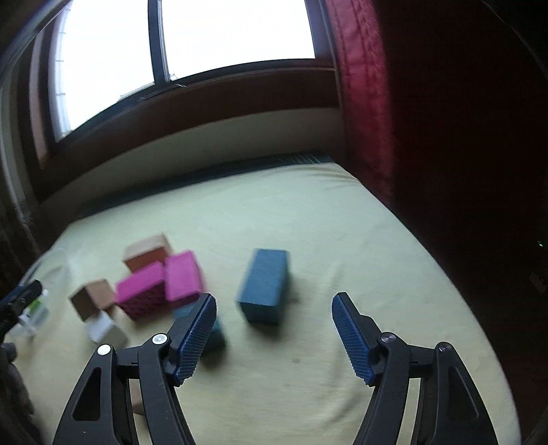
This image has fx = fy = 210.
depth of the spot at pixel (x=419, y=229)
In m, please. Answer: Around 0.320 metres
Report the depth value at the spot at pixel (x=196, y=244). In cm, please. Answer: Around 26.4 centimetres
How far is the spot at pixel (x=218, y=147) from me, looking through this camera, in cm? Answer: Around 49.4 centimetres
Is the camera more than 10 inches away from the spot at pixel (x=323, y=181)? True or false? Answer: True
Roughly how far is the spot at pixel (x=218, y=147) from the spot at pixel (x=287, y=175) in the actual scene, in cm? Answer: Around 22.8 centimetres
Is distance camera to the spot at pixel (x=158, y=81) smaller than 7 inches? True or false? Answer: False
